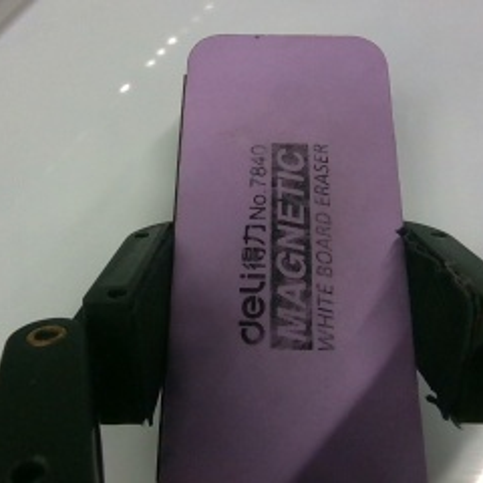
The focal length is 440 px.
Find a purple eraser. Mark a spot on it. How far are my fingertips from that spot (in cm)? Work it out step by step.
Where the fingertips would meet: pixel (280, 270), depth ~ 11.4 cm
Purple eraser: pixel (292, 389), depth ~ 7.6 cm
Ahead = object depth - fingertip depth = 7.6 - 11.4 = -3.8 cm
Right of the fingertips ~ -0.1 cm
Down from the fingertips ~ 1.8 cm
Total distance = sqrt(ahead**2 + right**2 + down**2) = sqrt((-3.8)**2 + (-0.1)**2 + 1.8**2) = 4.2 cm
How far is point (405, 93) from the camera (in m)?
0.14
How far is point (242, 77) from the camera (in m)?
0.10
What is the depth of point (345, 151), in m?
0.09
